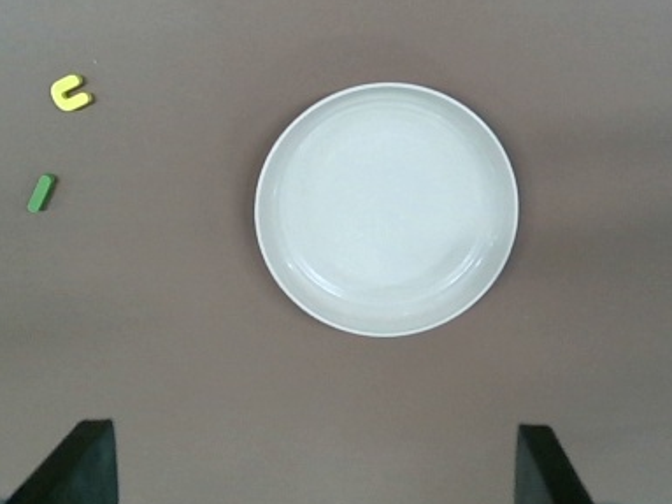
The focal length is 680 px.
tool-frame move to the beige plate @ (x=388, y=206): 31 mm right, then 6 mm up, then 368 mm forward.
